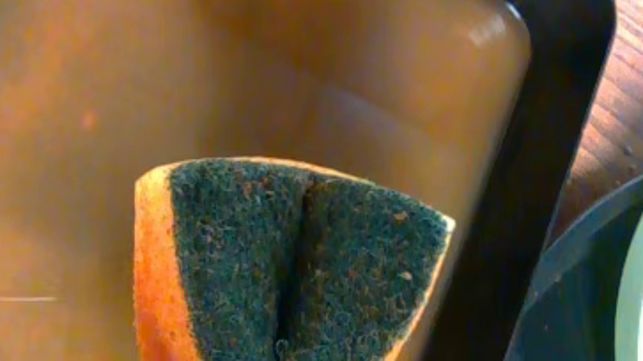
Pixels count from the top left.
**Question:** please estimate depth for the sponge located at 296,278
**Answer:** Somewhere near 0.092 m.

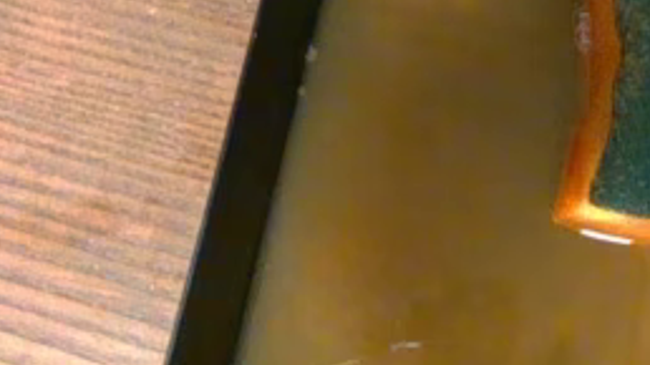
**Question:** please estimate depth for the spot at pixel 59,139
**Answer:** Somewhere near 0.254 m.

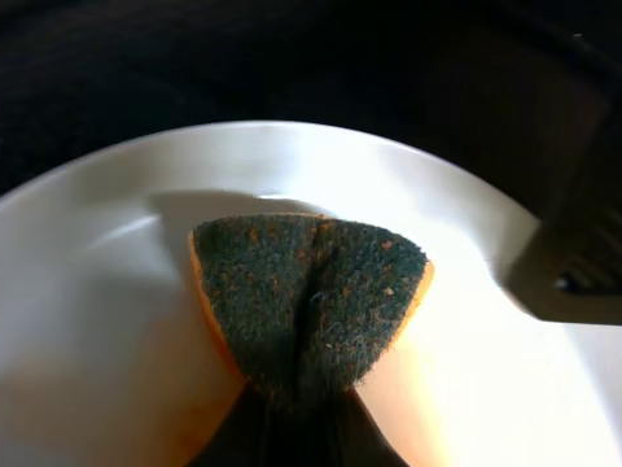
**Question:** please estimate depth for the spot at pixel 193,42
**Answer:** Somewhere near 0.133 m.

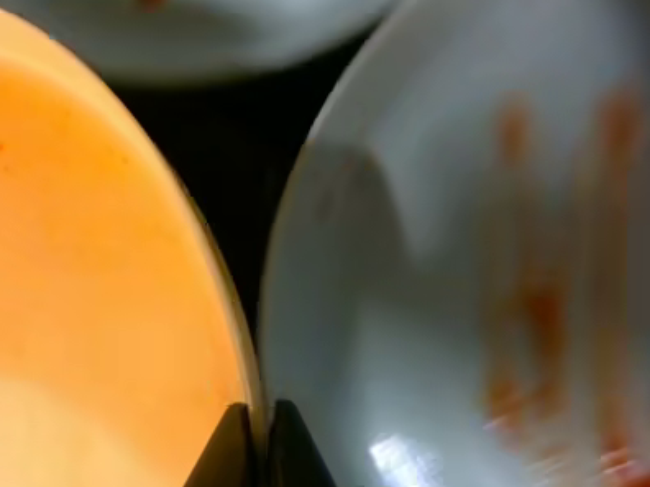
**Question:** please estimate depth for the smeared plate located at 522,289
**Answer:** Somewhere near 0.120 m.

